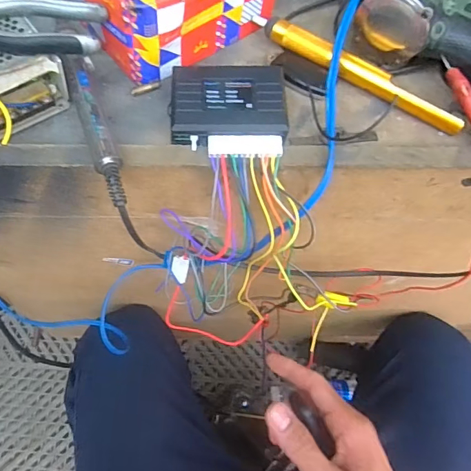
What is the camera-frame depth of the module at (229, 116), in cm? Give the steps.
Edges: (169, 111), (287, 111)
Actual size parallel to the image plane ≈ 8.9 cm
Size in pixels = 287 - 169 = 118 px
Focal length ≈ 440 px
Distance from the camera = focal length * actual size / size in pixels = 440 * 8.9 / 118 = 33.2 cm
